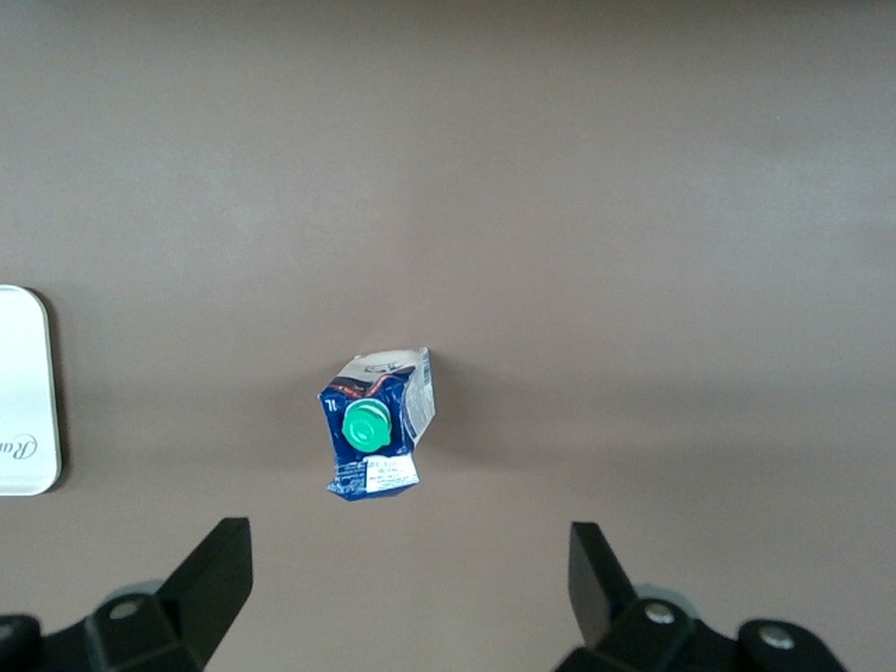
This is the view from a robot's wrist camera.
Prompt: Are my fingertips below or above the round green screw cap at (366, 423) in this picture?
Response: Below.

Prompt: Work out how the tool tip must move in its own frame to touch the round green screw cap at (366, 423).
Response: 45 mm left; 22 mm down; 204 mm forward.

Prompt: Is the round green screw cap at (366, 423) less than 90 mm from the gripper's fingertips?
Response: No.

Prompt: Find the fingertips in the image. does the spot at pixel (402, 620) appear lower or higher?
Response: Lower.

